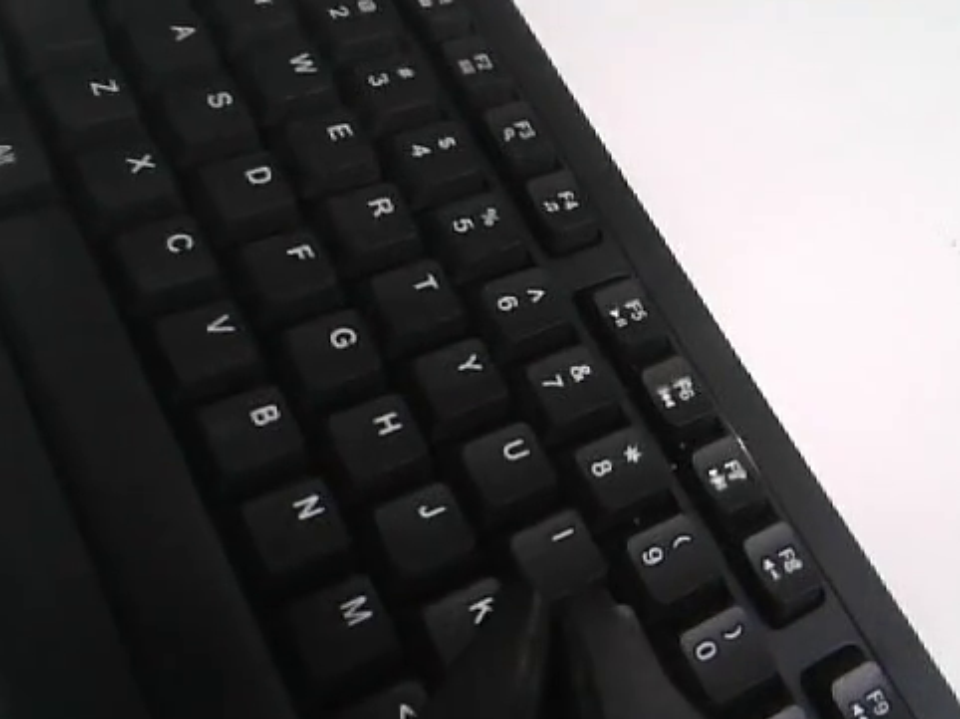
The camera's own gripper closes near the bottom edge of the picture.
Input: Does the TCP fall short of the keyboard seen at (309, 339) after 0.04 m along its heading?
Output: yes
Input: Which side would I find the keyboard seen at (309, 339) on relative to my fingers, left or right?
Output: left
